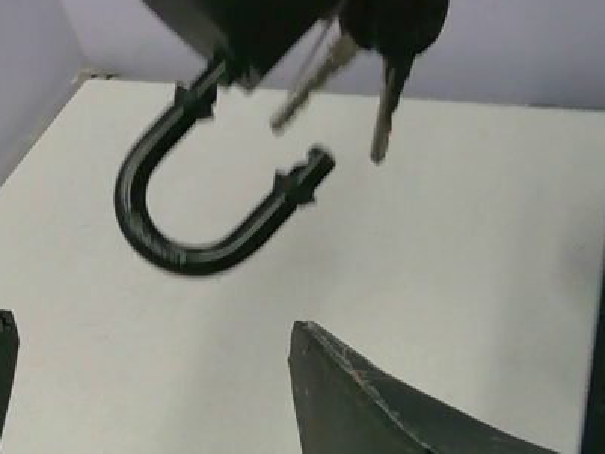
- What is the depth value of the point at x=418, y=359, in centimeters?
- 59 cm
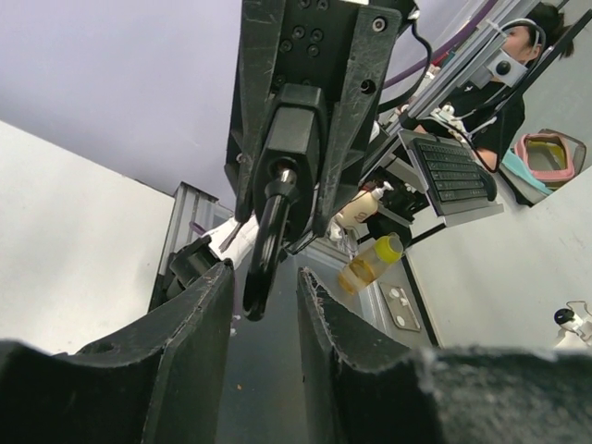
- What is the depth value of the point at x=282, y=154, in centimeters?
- 17 cm
